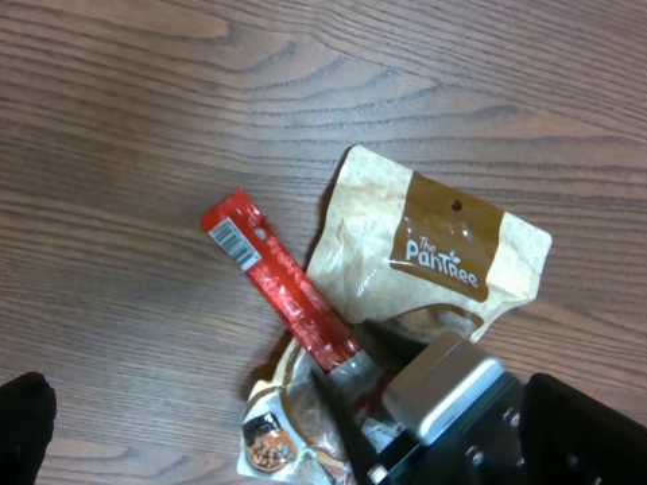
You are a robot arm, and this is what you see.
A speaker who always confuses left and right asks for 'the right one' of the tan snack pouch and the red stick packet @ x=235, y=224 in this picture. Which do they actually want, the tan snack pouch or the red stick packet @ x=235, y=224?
the red stick packet
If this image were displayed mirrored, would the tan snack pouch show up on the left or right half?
left
